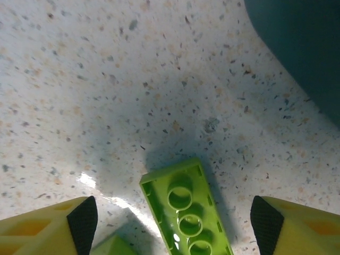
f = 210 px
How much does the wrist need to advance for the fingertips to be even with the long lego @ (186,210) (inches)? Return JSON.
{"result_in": 0.4}

